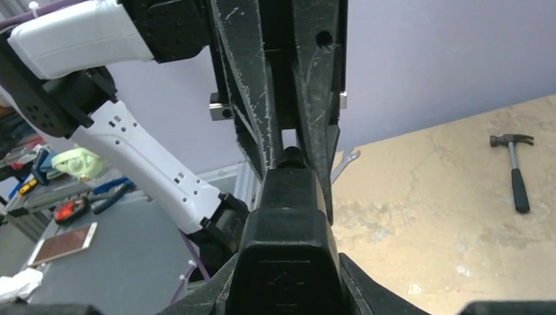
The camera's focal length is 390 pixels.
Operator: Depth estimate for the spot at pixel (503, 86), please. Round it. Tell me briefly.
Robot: The spot at pixel (503, 86) has a depth from the camera of 72 centimetres.
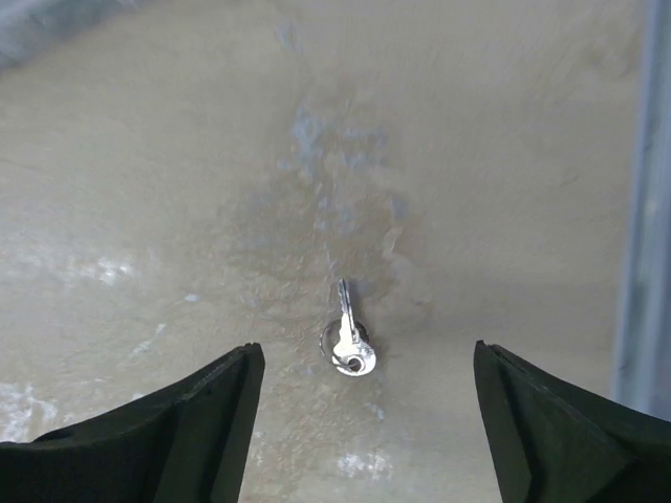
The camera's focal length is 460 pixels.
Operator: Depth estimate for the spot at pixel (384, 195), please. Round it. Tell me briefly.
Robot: The spot at pixel (384, 195) has a depth from the camera of 21 centimetres.
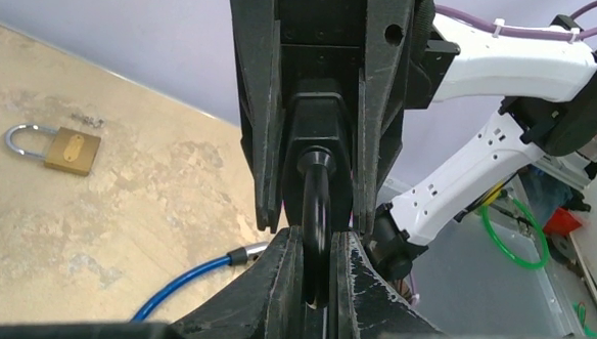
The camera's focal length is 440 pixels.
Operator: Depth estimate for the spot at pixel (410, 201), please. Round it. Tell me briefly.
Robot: The spot at pixel (410, 201) has a depth from the camera of 57 centimetres.
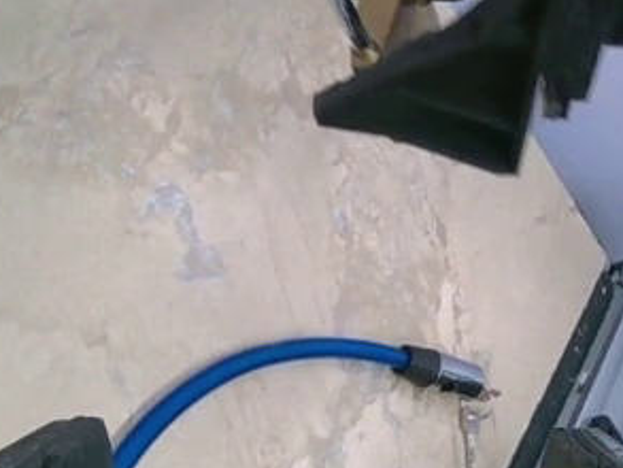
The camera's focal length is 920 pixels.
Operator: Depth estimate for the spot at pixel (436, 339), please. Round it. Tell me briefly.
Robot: The spot at pixel (436, 339) has a depth from the camera of 60 centimetres.
